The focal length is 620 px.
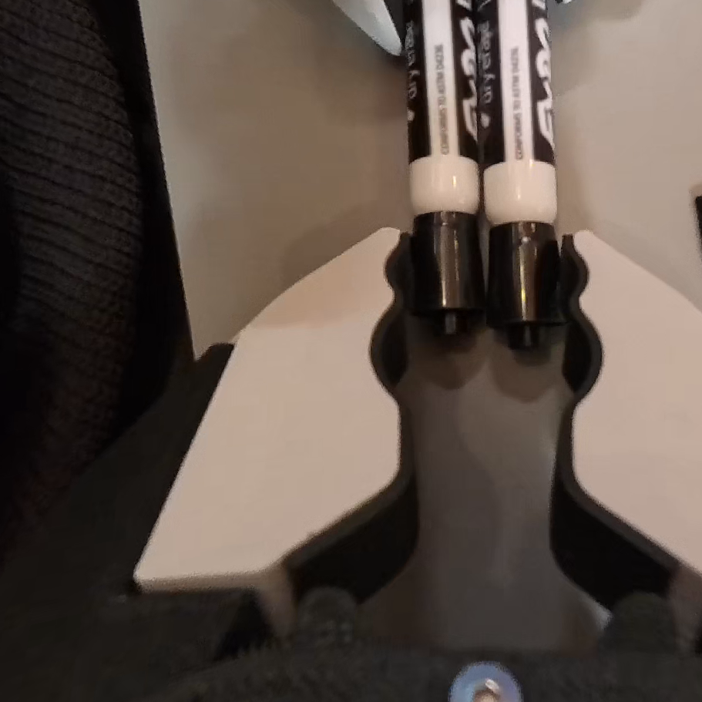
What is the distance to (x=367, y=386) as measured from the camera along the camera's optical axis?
0.294 feet

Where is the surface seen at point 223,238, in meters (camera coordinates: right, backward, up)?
(-0.031, -0.176, 0.032)

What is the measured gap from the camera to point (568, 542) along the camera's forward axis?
76 millimetres

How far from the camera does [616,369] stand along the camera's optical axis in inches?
3.37

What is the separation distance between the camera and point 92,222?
0.211m

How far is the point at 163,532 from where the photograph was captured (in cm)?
7.6

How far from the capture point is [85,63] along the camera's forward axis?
206mm

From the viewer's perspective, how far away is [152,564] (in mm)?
74

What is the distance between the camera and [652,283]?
3.98 inches

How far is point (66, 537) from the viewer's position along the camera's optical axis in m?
0.078
